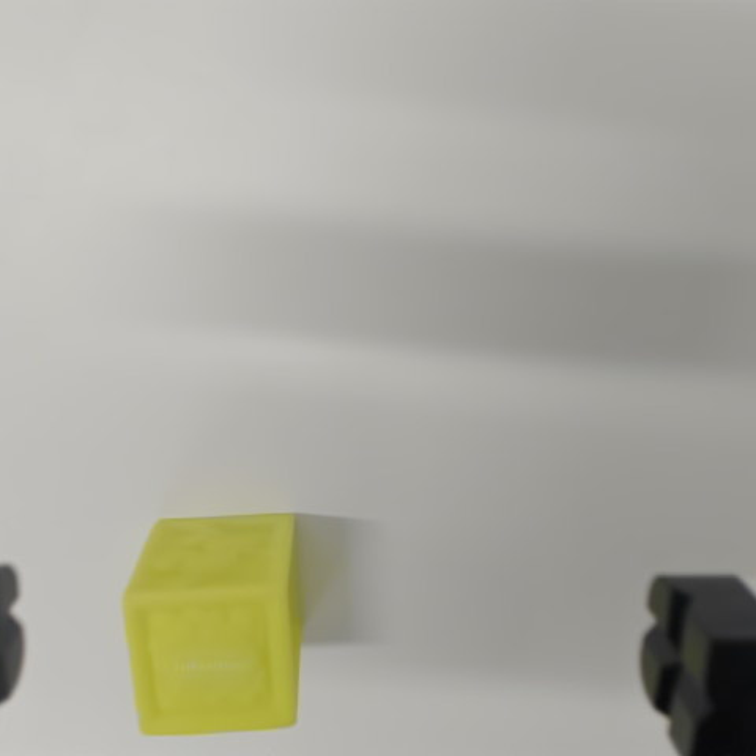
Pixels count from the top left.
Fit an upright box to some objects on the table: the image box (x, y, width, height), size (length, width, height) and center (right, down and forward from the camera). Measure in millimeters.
1. yellow cube: [124, 515, 177, 219], [59, 57, 51], [-57, 88, 294] mm

